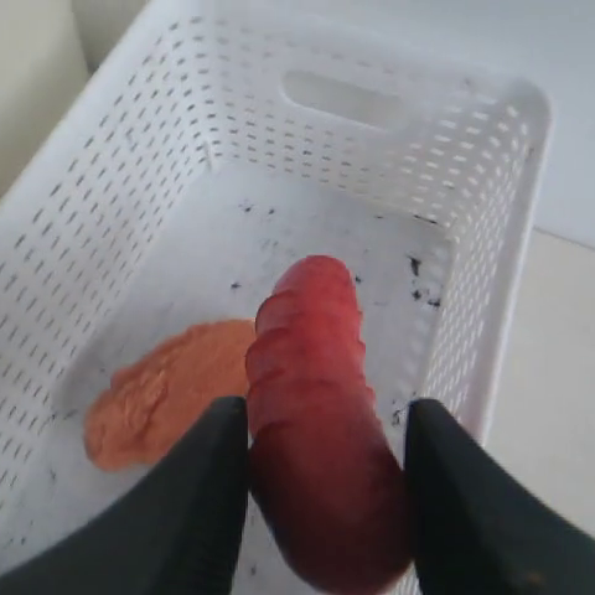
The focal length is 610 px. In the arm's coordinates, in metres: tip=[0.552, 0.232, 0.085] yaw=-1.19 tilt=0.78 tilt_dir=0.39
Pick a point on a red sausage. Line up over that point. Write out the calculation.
Red sausage: pixel (310, 360)
Where the gripper would land: (331, 444)
Error right in the picture ≈ -0.004 m
Error up in the picture ≈ 0.014 m
Picture right, in the arm's axes = (cos(yaw), sin(yaw)) = (cos(-1.19), sin(-1.19)) = (0.372, -0.928)
Picture up, in the arm's axes = (-sin(yaw), cos(yaw)) = (0.928, 0.372)
Move = error right × picture right + error up × picture up = -0.004 × (0.372, -0.928) + 0.014 × (0.928, 0.372) = (0.012, 0.009) m
Target = tip + move = (0.552, 0.232) + (0.012, 0.009) = (0.564, 0.241) m
Length of the move = √(0.012² + 0.009²) = 0.015 m
Already lined up (within 0.02 m)? 0.015 < 0.02, so yes
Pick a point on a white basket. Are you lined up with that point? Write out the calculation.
White basket: pixel (501, 172)
Where the gripper would land: (331, 444)
Error right in the picture ≈ 0.063 m
Error up in the picture ≈ 0.106 m
Picture right, in the arm's axes = (cos(yaw), sin(yaw)) = (cos(-1.19), sin(-1.19)) = (0.372, -0.928)
Picture up, in the arm's axes = (-sin(yaw), cos(yaw)) = (0.928, 0.372)
Move = error right × picture right + error up × picture up = 0.063 × (0.372, -0.928) + 0.106 × (0.928, 0.372) = (0.122, -0.019) m
Target = tip + move = (0.552, 0.232) + (0.122, -0.019) = (0.674, 0.213) m
Length of the move = √(0.122² + (-0.019)²) = 0.123 m
Lined up (within 0.02 m)? 0.123 ≥ 0.02, so no
